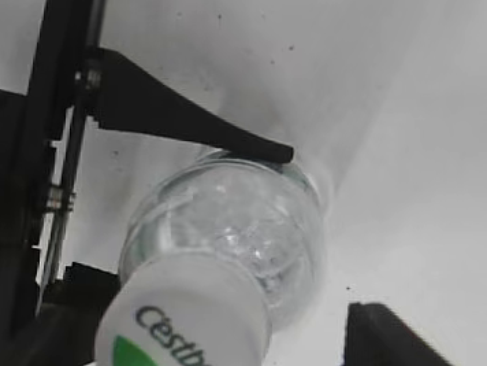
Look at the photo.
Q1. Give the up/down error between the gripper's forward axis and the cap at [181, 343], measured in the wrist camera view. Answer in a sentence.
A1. Aligning the fingers with the cap at [181, 343], as seen in the wrist camera, takes a vertical move of 0.2cm up.

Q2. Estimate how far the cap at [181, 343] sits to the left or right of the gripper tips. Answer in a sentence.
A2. Lining my fingers up with the cap at [181, 343] takes a sideways move of 0.5cm left.

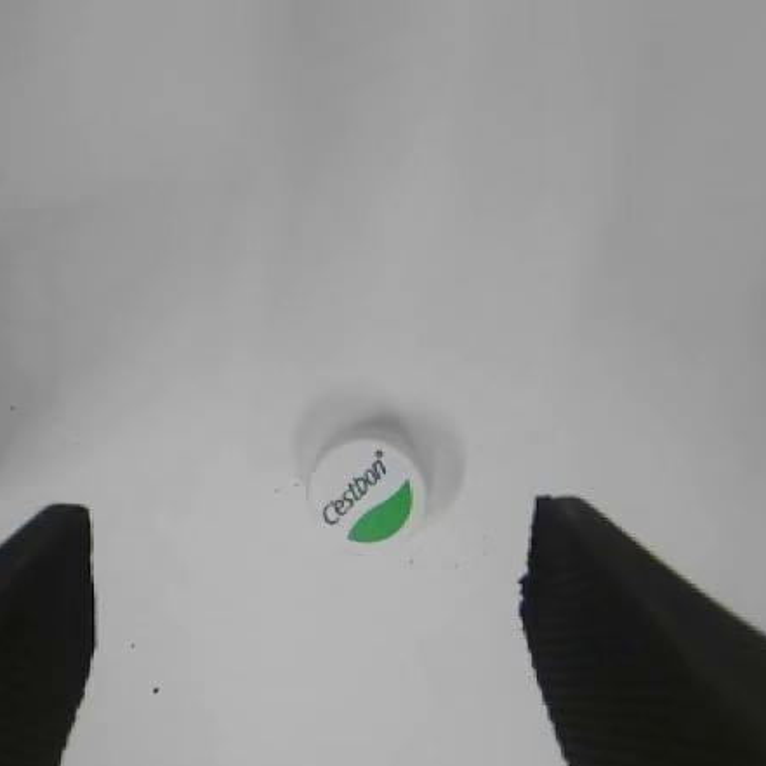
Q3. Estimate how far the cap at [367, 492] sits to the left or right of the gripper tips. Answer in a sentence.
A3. Lining my fingers up with the cap at [367, 492] takes a sideways move of 1.5cm right.

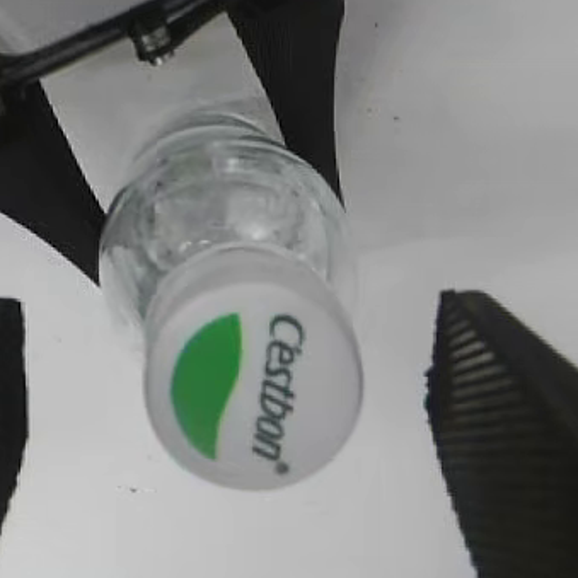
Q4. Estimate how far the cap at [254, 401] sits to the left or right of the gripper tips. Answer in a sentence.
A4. Lining my fingers up with the cap at [254, 401] takes a sideways move of 0.3cm right.

